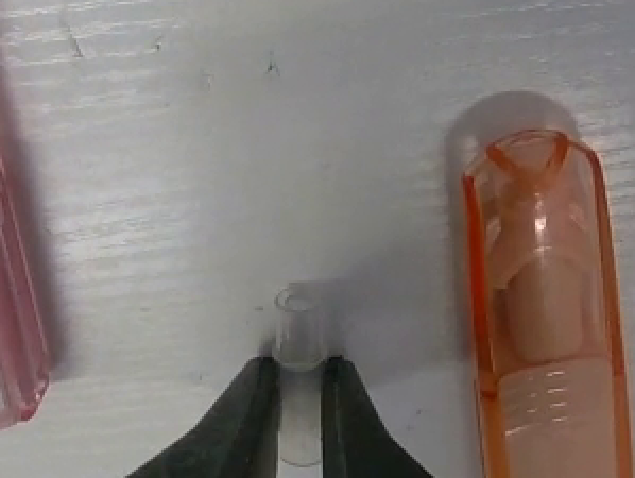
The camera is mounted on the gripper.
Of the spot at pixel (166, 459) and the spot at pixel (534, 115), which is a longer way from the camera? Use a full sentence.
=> When the spot at pixel (166, 459) and the spot at pixel (534, 115) are compared by camera distance, the farther is the spot at pixel (534, 115).
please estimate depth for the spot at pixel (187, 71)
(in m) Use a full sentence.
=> Along the camera's viewing axis, the spot at pixel (187, 71) is 0.120m out.
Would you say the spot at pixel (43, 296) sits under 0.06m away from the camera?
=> No.
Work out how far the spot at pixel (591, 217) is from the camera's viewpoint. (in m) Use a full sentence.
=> The estimated depth of the spot at pixel (591, 217) from the camera is 0.120m.
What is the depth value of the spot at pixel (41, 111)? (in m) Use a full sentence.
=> The photo places the spot at pixel (41, 111) at a depth of 0.123m.
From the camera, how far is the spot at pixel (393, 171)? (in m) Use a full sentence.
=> The spot at pixel (393, 171) sits 0.128m from the camera.
